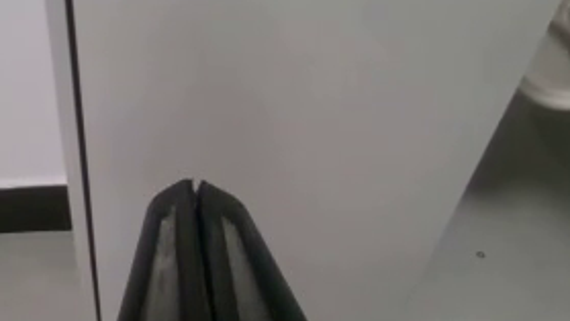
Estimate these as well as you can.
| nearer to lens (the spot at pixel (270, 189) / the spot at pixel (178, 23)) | the spot at pixel (178, 23) |
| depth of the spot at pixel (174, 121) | 327 millimeters |
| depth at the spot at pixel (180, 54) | 302 millimeters |
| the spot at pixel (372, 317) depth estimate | 489 millimeters |
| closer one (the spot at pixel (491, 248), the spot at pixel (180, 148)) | the spot at pixel (180, 148) |
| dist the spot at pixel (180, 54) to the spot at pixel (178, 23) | 15 millimeters |
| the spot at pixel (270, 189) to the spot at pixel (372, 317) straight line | 165 millimeters |
